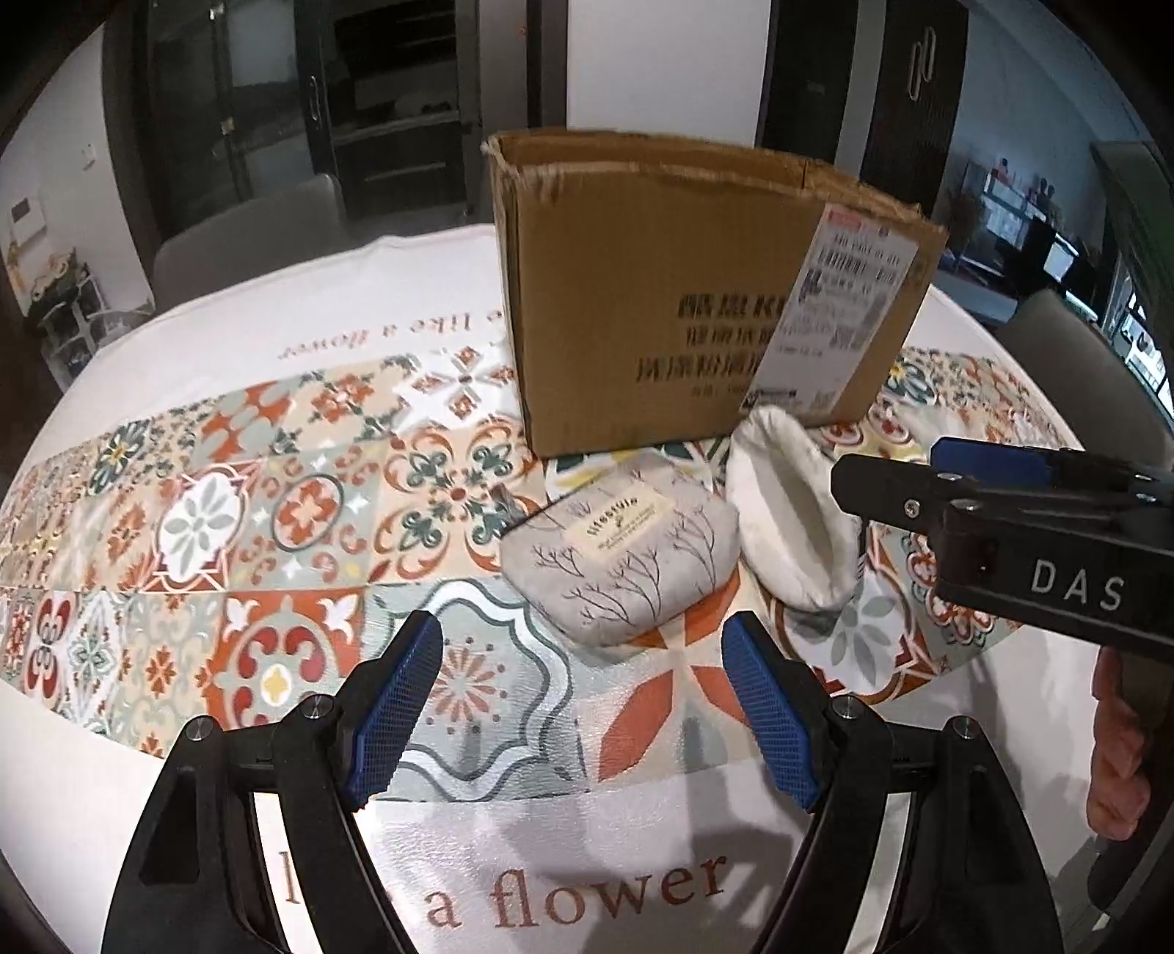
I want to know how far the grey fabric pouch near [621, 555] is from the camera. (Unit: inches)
The camera sees the grey fabric pouch near [621, 555] at a depth of 7.2 inches.
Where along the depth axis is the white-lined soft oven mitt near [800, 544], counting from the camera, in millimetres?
The range from the camera to the white-lined soft oven mitt near [800, 544] is 181 millimetres.
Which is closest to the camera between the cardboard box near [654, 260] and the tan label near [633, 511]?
Between the cardboard box near [654, 260] and the tan label near [633, 511], the one that comes first in depth is the cardboard box.
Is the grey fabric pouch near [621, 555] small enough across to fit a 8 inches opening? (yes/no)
Yes
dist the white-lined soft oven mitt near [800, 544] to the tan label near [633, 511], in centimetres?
The distance from the white-lined soft oven mitt near [800, 544] to the tan label near [633, 511] is 7.7 centimetres.
